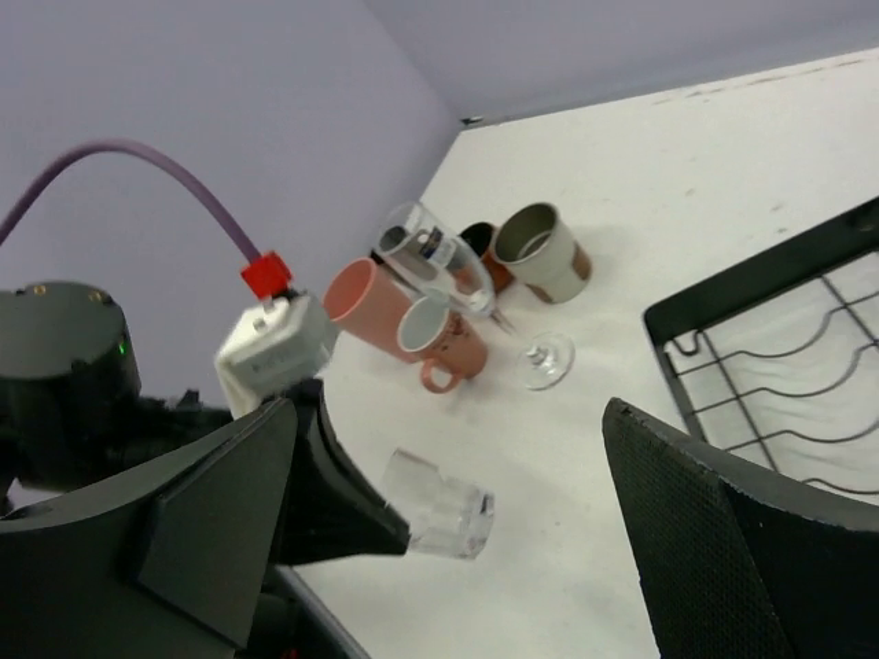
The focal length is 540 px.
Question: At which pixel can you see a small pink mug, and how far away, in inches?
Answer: 447,345, 22 in

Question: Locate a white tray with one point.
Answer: This image doesn't seem to have a white tray in it.

